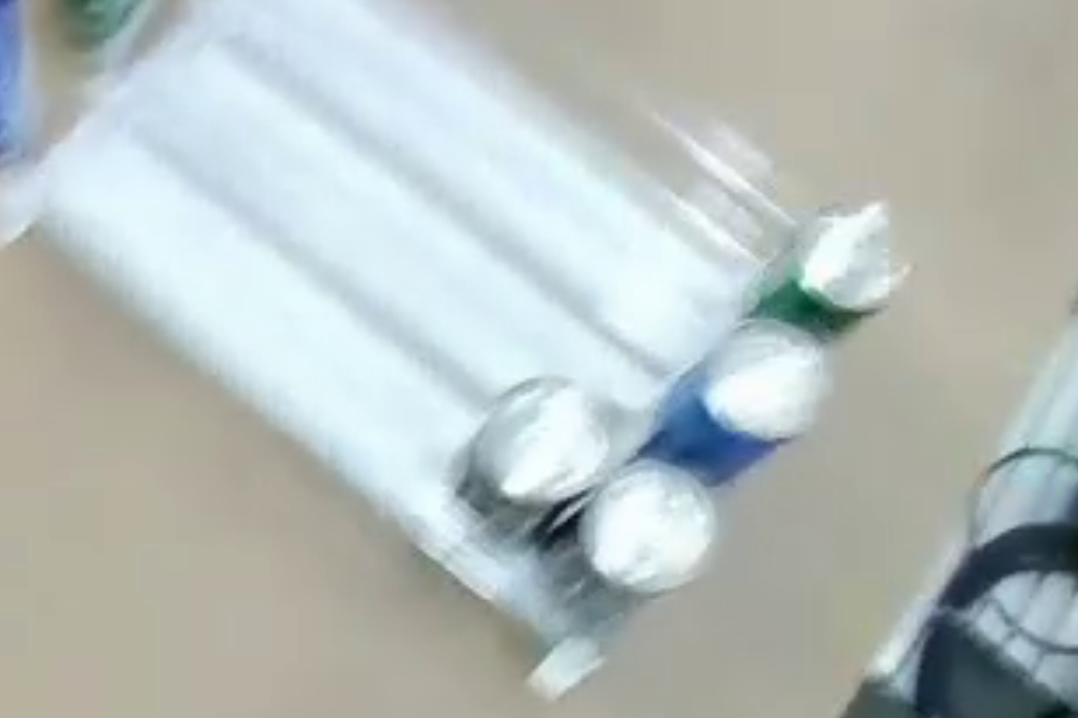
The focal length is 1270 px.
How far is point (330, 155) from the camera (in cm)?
64.8
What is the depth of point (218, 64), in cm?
65.2
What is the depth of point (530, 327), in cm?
63.7
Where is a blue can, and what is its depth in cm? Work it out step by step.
Pixel: (754, 397)
Edges: (701, 366), (772, 448)
Apparent size = sqrt((772 - 701)^2 + (448 - 366)^2) = 108 px
Real size ≈ 4.4 cm
Distance from the camera = focal length * real size / apparent size = 1270 * 4.4 / 108 = 51.7 cm
